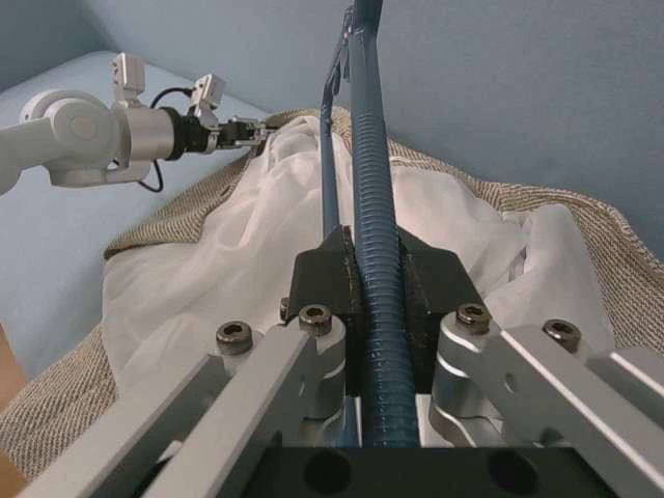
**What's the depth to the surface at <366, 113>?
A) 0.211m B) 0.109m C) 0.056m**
A

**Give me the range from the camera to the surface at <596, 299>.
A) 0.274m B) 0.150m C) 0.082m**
A

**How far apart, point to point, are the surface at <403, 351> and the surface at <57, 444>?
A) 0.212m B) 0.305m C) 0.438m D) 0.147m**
B

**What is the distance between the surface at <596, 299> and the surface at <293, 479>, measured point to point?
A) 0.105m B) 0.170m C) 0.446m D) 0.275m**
D

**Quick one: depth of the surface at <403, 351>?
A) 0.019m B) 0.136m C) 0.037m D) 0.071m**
B

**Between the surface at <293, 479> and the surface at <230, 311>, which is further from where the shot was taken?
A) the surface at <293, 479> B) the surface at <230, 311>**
B

